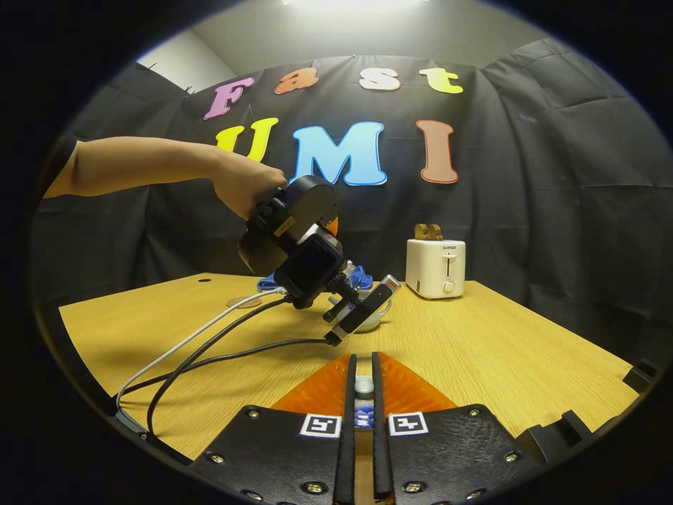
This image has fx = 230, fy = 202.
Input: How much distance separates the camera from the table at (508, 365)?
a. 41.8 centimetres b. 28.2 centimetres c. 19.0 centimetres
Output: c
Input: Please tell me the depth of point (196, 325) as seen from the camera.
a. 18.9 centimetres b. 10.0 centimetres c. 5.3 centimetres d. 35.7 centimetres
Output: d
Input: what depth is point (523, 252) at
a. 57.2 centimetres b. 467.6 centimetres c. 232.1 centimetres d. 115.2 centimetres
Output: a
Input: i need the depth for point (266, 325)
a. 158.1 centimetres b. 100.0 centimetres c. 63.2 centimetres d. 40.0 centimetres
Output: d
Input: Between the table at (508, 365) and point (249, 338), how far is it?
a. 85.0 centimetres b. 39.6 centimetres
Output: b
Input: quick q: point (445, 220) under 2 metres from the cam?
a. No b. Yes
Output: b
